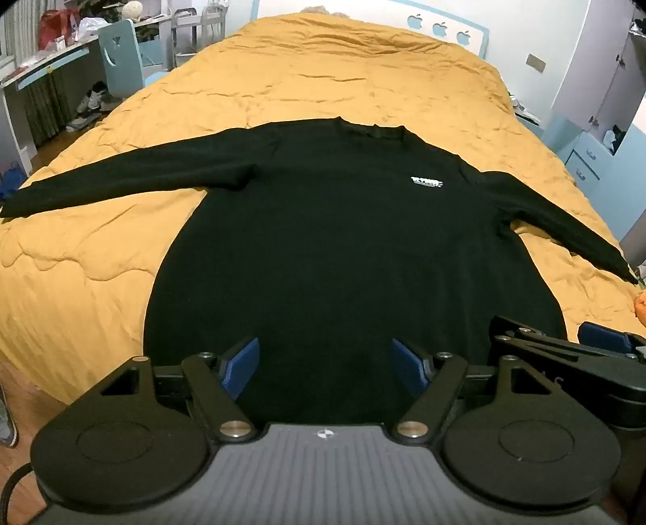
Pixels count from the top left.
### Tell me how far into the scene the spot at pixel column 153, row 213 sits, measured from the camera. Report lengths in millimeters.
397mm.

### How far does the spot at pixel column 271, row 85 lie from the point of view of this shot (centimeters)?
88.6cm.

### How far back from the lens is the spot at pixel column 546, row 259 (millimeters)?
446mm.

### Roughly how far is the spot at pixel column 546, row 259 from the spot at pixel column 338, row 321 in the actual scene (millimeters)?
431mm.

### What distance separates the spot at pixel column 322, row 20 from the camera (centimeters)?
134.3cm.

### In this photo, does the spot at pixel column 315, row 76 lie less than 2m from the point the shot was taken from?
Yes.

